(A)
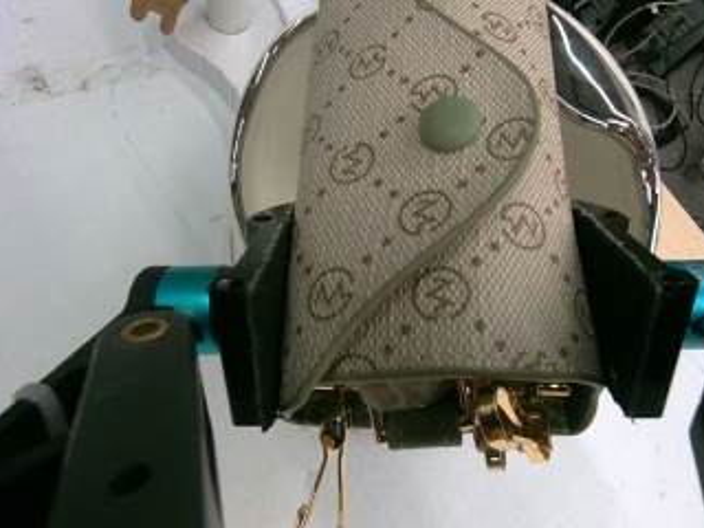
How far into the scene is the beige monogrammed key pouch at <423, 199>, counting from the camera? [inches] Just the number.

3.5

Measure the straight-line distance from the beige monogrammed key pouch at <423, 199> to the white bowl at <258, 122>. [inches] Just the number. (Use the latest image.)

2.9

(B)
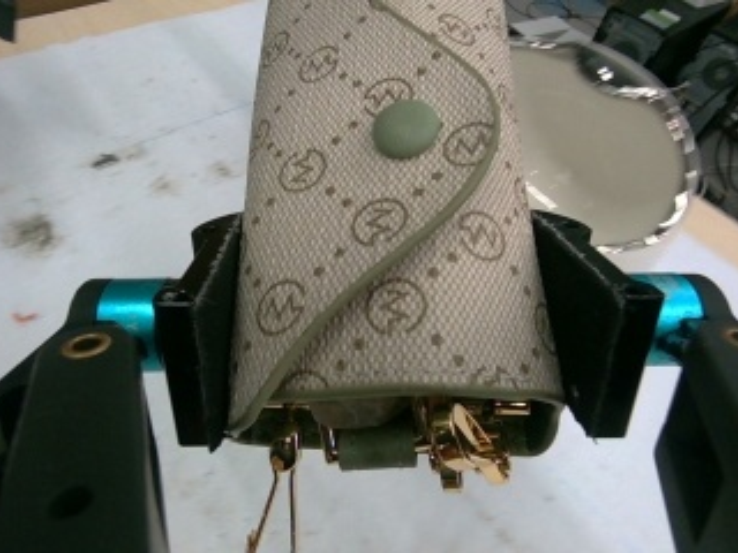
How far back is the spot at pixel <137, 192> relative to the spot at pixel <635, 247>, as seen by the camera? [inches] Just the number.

3.6

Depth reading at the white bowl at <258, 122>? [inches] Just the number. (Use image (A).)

5.6

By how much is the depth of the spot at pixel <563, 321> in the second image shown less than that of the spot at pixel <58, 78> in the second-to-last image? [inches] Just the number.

4.9

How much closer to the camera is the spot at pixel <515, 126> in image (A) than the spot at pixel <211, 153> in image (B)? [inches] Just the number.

9.1

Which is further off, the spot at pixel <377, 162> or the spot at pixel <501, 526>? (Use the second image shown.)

spot at pixel <501, 526>

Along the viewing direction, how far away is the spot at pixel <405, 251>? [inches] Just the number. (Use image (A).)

3.4

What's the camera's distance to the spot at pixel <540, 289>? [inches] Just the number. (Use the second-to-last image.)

3.3

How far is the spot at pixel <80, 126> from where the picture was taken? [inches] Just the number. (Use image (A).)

8.3

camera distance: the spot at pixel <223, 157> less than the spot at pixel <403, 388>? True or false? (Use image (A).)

False.

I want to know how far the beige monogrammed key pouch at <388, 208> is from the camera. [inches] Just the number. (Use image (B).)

3.5

